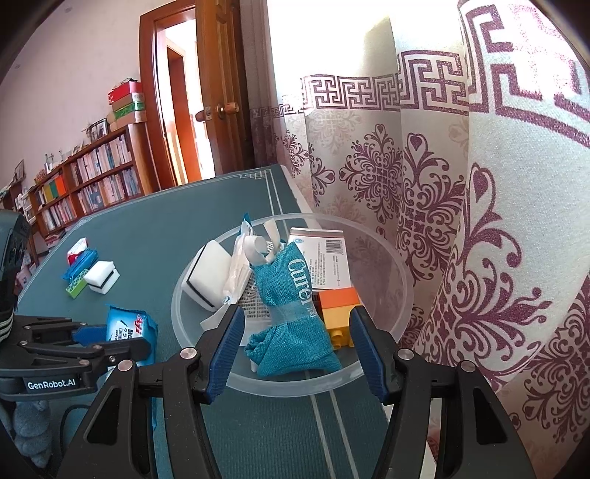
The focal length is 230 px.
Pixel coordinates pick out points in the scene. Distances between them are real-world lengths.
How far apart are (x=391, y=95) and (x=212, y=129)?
723mm

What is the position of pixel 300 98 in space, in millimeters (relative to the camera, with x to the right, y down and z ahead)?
(10, -317, 400)

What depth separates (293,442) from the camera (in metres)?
0.114

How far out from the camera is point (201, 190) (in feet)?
1.760

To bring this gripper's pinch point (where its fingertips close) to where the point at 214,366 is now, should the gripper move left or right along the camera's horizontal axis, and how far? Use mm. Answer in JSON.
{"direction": "left", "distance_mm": 31}

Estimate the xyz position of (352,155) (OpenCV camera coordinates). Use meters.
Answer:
(0.081, -0.135, 0.299)

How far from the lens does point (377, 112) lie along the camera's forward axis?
24.9 centimetres

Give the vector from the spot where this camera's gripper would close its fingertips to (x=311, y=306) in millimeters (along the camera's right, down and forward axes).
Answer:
(10, 2, 24)

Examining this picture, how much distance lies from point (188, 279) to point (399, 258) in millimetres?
206

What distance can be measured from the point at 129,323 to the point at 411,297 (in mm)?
236

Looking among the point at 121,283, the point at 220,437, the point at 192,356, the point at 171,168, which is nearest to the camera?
the point at 192,356

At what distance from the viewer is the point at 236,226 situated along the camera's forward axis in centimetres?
36.2

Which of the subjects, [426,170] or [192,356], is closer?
[192,356]

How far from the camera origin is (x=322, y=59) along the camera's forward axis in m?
0.217

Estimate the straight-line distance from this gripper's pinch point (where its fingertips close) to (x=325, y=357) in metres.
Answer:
0.043

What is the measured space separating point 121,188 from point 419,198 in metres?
1.825

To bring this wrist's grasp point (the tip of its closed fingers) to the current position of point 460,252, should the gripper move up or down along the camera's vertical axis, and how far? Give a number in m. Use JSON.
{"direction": "up", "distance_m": 0.035}

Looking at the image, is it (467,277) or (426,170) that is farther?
(426,170)

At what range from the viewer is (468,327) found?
0.241 ft

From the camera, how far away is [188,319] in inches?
7.11

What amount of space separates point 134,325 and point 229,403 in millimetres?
99

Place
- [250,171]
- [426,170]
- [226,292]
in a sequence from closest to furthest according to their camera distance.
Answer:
[426,170]
[226,292]
[250,171]

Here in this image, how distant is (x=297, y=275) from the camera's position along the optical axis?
0.510ft

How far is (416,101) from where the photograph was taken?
0.407 ft

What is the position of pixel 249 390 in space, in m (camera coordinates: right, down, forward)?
(-0.029, 0.088, 0.122)

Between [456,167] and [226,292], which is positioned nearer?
[456,167]
